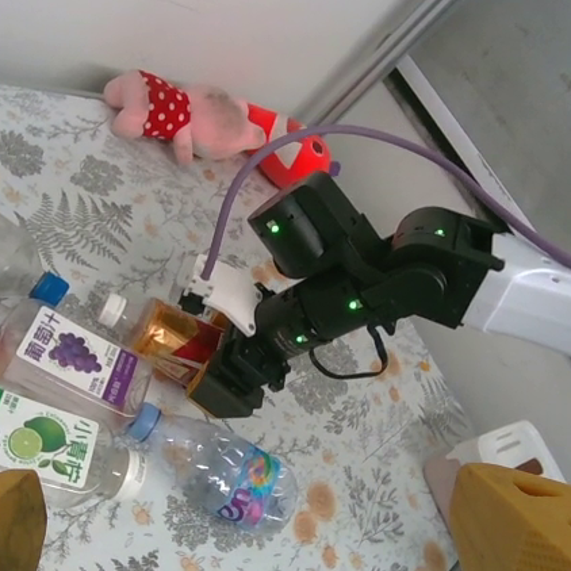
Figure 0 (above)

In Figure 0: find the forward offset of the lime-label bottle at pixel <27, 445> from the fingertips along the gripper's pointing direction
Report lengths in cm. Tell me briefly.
The lime-label bottle at pixel <27, 445> is 21.9 cm ahead.

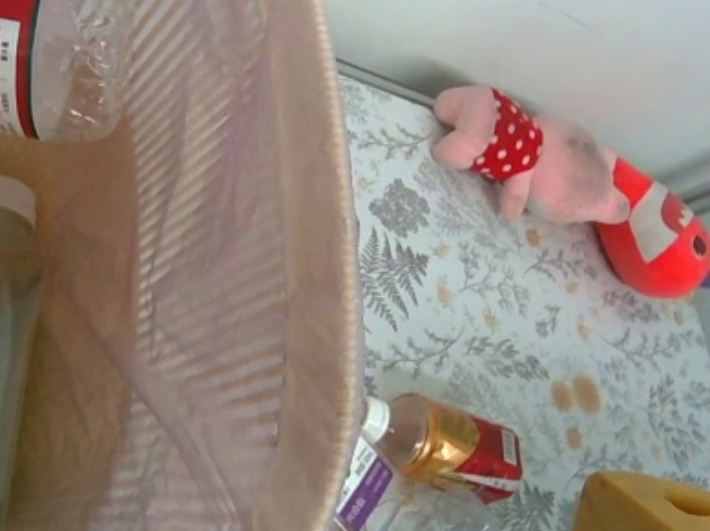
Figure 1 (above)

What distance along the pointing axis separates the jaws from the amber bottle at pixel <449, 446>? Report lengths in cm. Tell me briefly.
The amber bottle at pixel <449, 446> is 32.1 cm ahead.

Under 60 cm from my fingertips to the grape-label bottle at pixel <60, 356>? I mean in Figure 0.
yes

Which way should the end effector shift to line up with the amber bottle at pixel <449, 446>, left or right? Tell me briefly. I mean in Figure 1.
right

